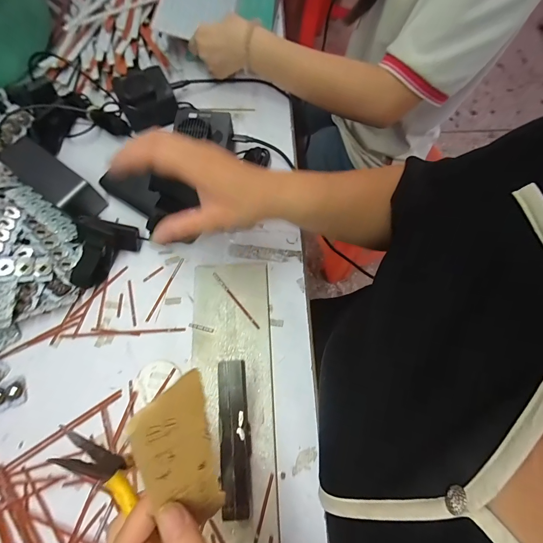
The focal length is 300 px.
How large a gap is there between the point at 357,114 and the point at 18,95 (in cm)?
50.8

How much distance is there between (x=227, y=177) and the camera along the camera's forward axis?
0.855ft

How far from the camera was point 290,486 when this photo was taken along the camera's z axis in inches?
12.40

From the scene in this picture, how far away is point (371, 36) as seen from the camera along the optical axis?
0.54m

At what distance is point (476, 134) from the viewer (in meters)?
1.59

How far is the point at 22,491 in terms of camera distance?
1.023 feet

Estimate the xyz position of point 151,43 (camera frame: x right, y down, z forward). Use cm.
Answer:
(-19.9, -38.0, 50.6)

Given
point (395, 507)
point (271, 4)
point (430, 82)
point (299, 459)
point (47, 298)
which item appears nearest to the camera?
point (395, 507)

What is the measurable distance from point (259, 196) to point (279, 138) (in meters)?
0.23

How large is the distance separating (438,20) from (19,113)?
565 mm

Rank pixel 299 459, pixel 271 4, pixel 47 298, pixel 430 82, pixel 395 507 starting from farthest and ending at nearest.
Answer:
pixel 271 4, pixel 430 82, pixel 47 298, pixel 299 459, pixel 395 507

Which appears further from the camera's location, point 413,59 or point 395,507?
point 413,59

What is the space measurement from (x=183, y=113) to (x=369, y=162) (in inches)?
17.00

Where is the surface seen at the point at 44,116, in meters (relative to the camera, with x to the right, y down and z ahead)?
(-0.329, -0.225, 0.440)

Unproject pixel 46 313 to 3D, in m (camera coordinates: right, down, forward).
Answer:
(-0.271, 0.051, 0.365)

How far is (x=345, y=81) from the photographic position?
42.5 centimetres

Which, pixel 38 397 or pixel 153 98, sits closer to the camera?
pixel 38 397

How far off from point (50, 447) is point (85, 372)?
79 millimetres

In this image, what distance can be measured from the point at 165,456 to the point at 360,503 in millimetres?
136

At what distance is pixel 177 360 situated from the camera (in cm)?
35.6

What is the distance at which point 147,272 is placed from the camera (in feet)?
1.29

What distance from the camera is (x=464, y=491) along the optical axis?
0.17 m

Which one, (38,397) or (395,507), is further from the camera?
(38,397)
